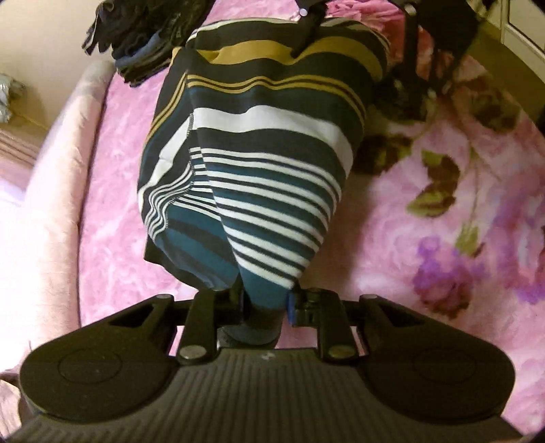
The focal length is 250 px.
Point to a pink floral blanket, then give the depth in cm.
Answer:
[443, 204], 17.0 cm

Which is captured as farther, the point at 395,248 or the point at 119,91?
the point at 119,91

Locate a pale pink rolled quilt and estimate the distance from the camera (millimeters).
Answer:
(51, 204), 475 millimeters

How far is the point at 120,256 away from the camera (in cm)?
38.2

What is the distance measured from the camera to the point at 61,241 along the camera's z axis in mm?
430

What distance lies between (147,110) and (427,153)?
55.1 cm

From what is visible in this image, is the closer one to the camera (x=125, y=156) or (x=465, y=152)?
(x=465, y=152)

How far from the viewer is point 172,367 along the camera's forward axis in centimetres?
5.5

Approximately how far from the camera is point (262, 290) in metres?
0.117

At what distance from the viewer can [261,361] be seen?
0.061 m

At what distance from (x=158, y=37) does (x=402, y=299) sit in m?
0.668

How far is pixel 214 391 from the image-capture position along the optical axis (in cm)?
4.9

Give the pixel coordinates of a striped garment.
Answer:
(273, 136)

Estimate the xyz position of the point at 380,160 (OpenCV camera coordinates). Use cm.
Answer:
(9.9, -5.4, 20.5)

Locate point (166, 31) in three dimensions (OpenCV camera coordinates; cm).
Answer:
(-24.7, -46.1, 44.8)

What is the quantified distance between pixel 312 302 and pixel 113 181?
1.731 feet

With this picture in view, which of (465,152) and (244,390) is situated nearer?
(244,390)

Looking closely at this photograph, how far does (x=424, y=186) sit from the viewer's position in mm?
180

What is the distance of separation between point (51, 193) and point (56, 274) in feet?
0.805

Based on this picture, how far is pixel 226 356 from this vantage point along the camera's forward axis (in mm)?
61
